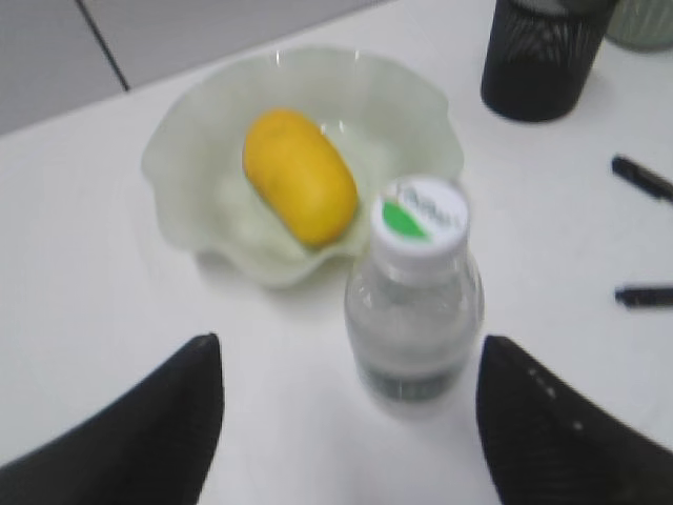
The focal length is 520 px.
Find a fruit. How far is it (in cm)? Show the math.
Location: (292, 165)
Opposite edges: (268, 203), (333, 148)
Apparent size = sqrt((333 - 268)**2 + (203 - 148)**2) = 85 px
True size ~ 5.7 cm
Distance from the camera = focal length * true size / apparent size = 520 * 5.7 / 85 = 34.9 cm
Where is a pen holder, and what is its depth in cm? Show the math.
Location: (545, 41)
Opposite edges: (489, 45), (591, 65)
Apparent size = sqrt((591 - 489)**2 + (65 - 45)**2) = 104 px
True size ~ 7.3 cm
Distance from the camera = focal length * true size / apparent size = 520 * 7.3 / 104 = 36.5 cm
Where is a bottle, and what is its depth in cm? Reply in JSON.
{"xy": [414, 297], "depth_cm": 18.3}
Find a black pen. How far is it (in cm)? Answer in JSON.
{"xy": [632, 295], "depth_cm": 31.4}
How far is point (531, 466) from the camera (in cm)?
9.0
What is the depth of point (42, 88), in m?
0.441
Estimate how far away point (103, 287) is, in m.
0.357
